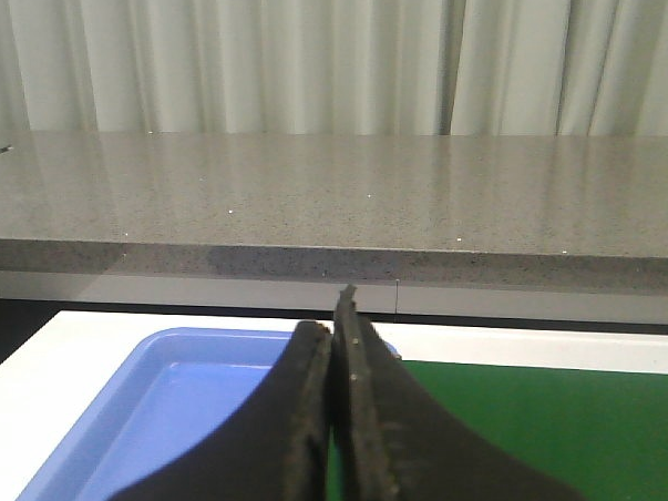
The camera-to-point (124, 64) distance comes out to 45 inches.
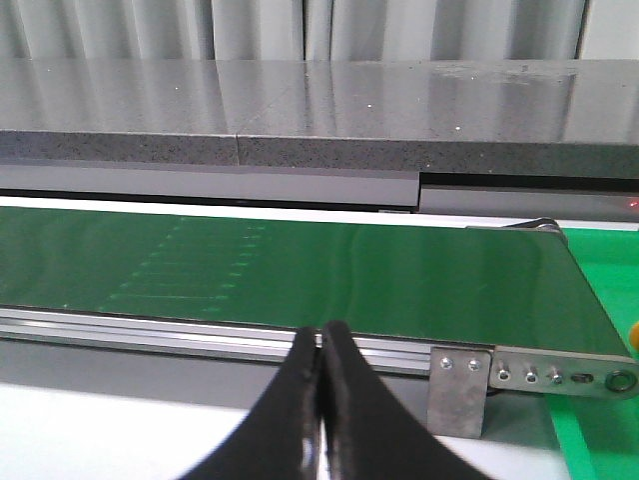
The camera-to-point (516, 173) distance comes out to 21 inches.
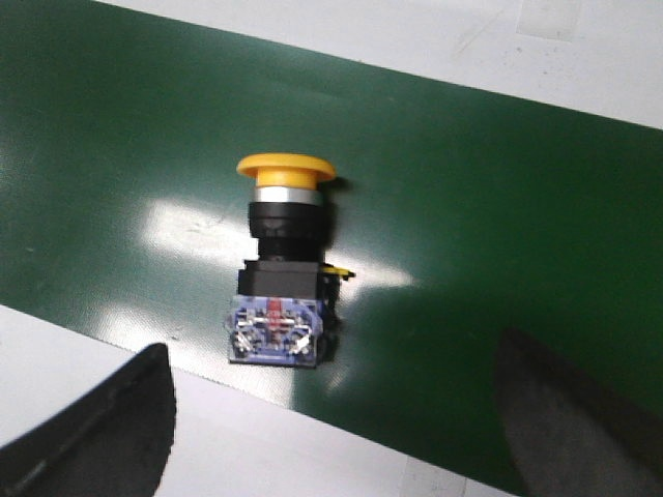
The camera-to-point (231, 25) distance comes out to 12 inches.
